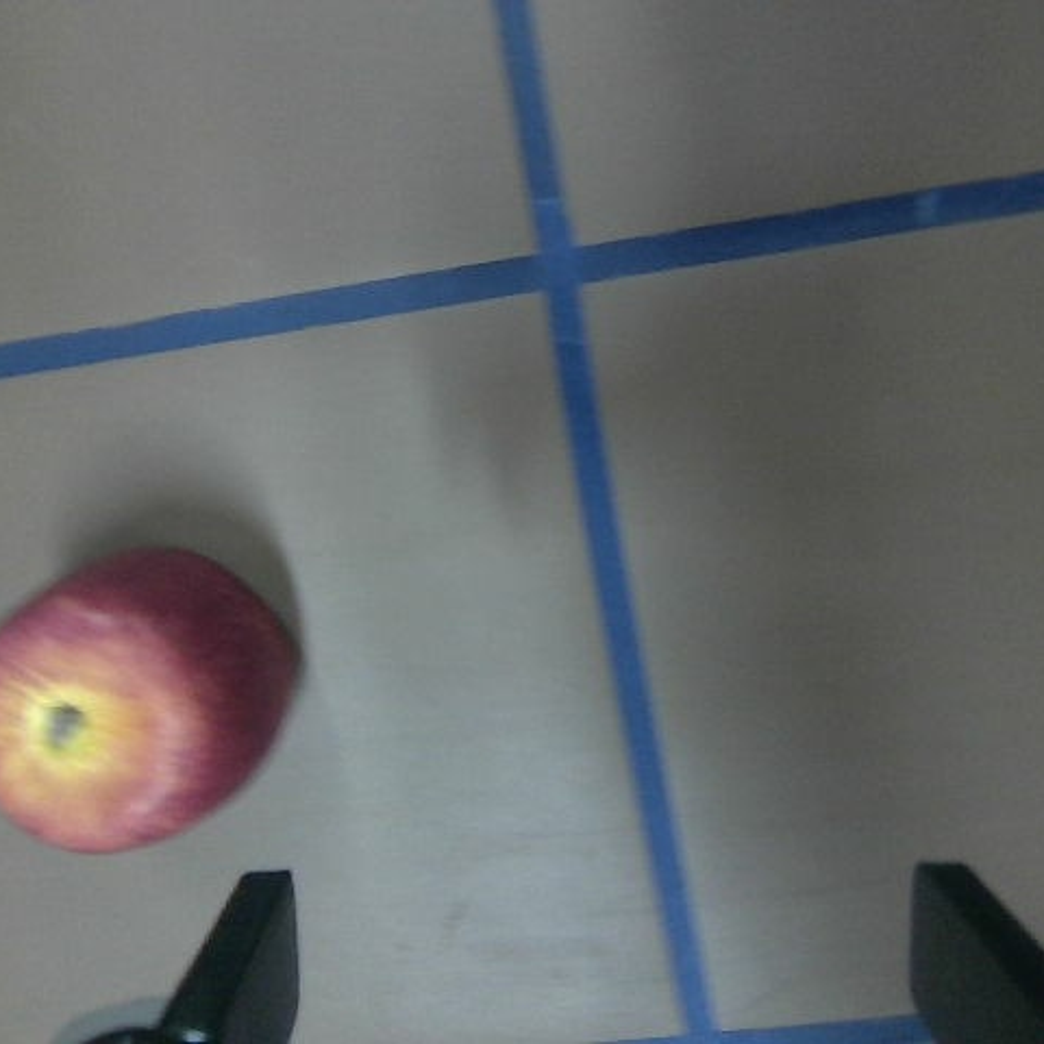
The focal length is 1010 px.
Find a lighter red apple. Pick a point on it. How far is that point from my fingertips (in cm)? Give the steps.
Where the fingertips would meet: at (597, 887), depth ≈ 16.0 cm
Lighter red apple: at (129, 697), depth ≈ 24.7 cm
Forward = object depth − fingertip depth = 24.7 − 16.0 = 8.7 cm
Right of the fingertips ≈ -10.8 cm
Down from the fingertips ≈ -1.5 cm
Distance = √(forward² + right² + down²) = √(8.7² + (-10.8)² + (-1.5)²) = 13.9 cm
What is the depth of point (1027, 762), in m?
0.29
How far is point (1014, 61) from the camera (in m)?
0.26
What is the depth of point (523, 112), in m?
0.27
